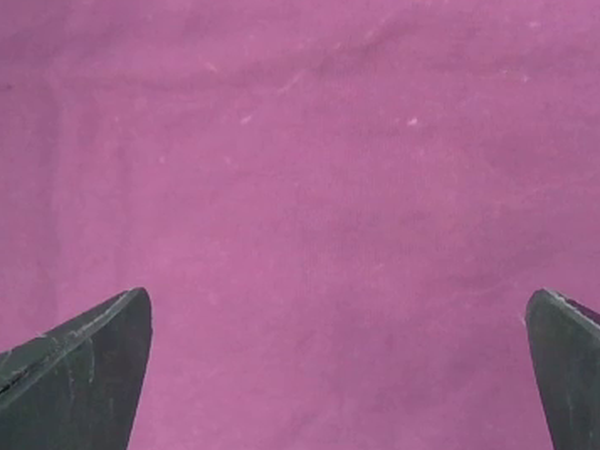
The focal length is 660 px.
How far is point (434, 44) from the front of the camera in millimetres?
255

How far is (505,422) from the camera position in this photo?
25.6 centimetres

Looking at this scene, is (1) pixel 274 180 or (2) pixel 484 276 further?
(1) pixel 274 180

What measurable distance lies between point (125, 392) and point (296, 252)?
0.15m

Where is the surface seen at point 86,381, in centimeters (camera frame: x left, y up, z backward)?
(3.6, -2.7, -11.4)

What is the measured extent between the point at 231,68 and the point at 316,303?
107mm

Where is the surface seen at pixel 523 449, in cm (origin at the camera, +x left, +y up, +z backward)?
(-8.8, -8.8, -25.4)

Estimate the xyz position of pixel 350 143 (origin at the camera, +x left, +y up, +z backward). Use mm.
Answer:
(-21, 33, -271)

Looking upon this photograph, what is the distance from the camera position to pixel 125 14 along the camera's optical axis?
305 millimetres

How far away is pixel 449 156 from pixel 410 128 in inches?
0.76

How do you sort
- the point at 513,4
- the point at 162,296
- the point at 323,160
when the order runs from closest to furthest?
the point at 513,4 < the point at 323,160 < the point at 162,296

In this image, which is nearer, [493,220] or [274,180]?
[493,220]

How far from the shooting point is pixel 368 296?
273mm

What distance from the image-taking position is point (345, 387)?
0.917 ft

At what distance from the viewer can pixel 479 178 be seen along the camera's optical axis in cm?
25.3

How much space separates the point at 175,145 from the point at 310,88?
6.8 cm

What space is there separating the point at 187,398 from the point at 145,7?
0.586ft

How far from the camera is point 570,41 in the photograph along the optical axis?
23.7cm

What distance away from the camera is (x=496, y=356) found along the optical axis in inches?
10.06

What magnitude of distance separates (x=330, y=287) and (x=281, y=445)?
0.07 m

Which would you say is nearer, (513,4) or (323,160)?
(513,4)

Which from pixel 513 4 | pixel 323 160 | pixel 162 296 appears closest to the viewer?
pixel 513 4

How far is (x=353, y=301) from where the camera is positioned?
0.28 m
